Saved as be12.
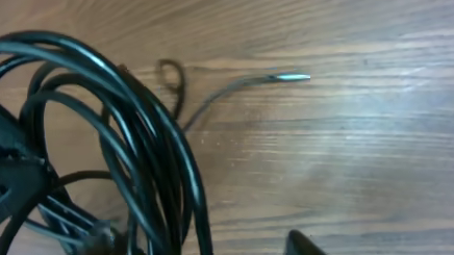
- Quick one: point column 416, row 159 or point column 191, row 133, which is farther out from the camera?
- Point column 191, row 133 sits farther back.
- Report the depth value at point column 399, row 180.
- It's 31.1 centimeters away.
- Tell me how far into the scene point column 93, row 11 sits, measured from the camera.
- It's roughly 47.0 centimeters from the lens.
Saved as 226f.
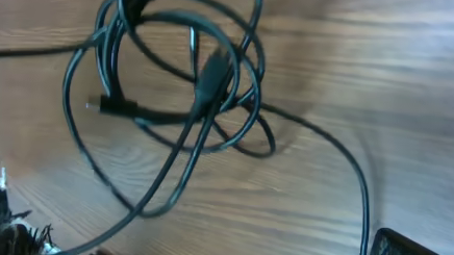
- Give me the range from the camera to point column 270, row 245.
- Roughly 34.8 centimeters.
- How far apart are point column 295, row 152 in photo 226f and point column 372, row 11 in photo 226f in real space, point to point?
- approx 13.1 centimeters
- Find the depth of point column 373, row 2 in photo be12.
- It's 32.3 centimeters away.
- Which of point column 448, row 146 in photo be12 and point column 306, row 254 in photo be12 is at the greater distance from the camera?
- Point column 448, row 146 in photo be12 is further away.
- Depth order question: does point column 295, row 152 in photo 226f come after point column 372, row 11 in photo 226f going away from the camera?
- Yes
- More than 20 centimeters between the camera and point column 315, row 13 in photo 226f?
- Yes
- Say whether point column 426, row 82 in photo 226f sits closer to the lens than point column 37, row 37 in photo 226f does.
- Yes
